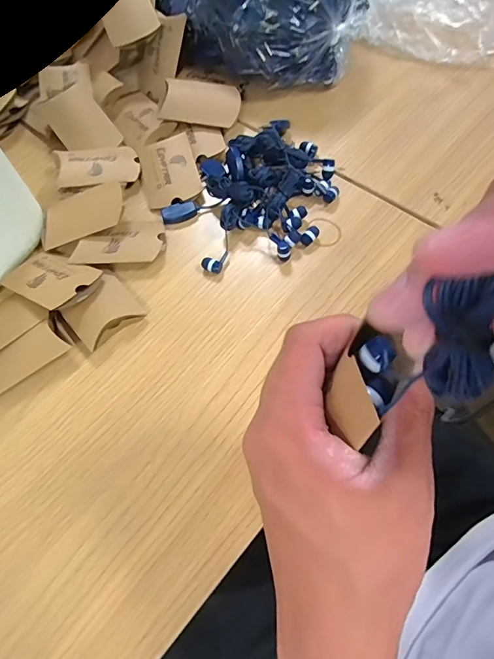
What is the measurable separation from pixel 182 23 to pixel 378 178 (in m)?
0.276

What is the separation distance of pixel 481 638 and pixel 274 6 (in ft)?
1.961

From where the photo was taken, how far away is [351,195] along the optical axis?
1.336 feet

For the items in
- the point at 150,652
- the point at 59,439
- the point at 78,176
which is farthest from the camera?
the point at 78,176

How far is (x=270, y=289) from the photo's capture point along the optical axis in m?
0.367

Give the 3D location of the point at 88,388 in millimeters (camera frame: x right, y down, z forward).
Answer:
(-133, 50, 344)

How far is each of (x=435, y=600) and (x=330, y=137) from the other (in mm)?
457

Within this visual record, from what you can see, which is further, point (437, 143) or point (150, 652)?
point (437, 143)

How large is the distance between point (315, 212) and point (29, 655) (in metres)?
0.412

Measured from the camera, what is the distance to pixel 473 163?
1.378 feet

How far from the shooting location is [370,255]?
0.375m

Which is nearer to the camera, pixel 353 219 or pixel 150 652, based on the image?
pixel 150 652

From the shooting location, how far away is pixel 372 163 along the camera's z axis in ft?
1.380

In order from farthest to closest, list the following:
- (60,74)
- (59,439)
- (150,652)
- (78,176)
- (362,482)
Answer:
(60,74) → (78,176) → (59,439) → (150,652) → (362,482)

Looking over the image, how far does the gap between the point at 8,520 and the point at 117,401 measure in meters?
0.115

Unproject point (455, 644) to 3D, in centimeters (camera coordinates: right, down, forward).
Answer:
(16.5, 25.0, 32.6)

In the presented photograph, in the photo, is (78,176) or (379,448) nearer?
(379,448)

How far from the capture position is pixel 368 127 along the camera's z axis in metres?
0.444

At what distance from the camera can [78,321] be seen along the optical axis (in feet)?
1.172

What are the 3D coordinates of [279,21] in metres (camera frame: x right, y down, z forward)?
(0.033, -0.315, 0.420)

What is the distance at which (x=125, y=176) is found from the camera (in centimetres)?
43.7

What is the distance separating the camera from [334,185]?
41.0 centimetres

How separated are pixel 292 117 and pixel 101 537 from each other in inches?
17.60
